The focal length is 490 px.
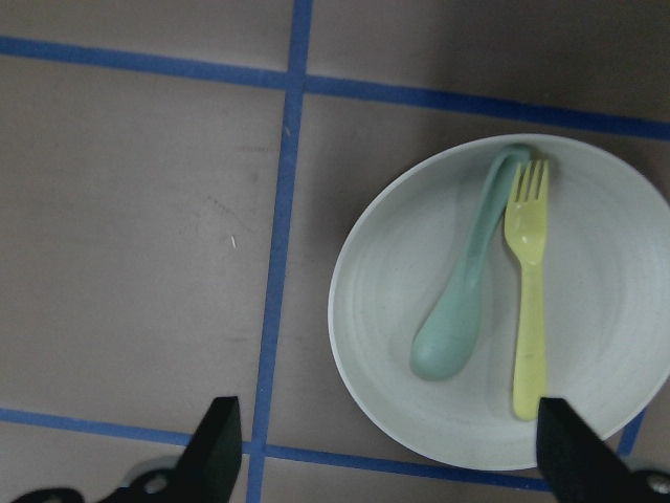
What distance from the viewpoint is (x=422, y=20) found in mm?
252

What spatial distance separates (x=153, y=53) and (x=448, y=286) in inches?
8.20

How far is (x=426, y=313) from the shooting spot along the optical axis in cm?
29.3

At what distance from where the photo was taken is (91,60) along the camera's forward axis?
0.847 ft

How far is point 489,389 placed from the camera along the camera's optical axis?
1.001 ft

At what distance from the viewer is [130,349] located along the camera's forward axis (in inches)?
11.84

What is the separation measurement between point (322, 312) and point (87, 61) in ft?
0.62

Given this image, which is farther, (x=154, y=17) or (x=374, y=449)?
(x=374, y=449)

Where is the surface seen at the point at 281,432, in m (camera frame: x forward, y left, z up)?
(0.315, 0.037, -0.116)

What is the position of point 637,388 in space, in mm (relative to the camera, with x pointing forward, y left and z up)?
(294, -182, -82)

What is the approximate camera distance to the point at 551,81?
0.26 m

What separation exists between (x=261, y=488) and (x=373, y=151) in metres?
0.23

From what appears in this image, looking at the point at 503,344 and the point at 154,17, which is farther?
the point at 503,344

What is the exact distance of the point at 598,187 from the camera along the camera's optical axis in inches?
10.68

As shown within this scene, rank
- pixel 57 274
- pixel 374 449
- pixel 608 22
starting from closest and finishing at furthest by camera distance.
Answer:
pixel 608 22 < pixel 57 274 < pixel 374 449

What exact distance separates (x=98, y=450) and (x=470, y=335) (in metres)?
0.25

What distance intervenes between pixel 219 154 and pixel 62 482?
0.25 metres

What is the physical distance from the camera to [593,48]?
25.4cm

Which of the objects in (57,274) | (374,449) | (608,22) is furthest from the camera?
(374,449)

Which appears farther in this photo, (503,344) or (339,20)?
(503,344)

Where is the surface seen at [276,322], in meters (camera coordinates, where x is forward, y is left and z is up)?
(0.296, 0.037, -0.042)

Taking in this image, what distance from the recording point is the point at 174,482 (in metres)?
0.11

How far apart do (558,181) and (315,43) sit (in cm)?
15.3
